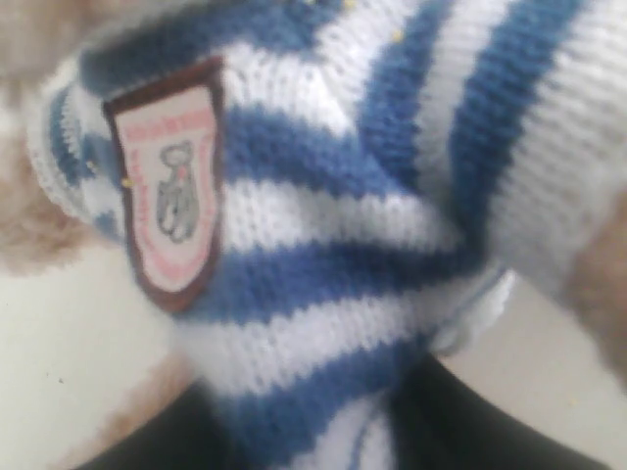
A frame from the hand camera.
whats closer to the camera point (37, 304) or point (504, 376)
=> The nearer one is point (504, 376).
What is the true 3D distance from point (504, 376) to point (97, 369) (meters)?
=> Estimated: 0.214 meters.
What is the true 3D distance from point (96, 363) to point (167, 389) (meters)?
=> That's roughly 0.046 meters.
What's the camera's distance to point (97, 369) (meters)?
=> Around 0.275 meters.
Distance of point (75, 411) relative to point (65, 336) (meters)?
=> ~0.048 meters
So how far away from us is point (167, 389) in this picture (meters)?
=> Estimated at 0.262 meters.
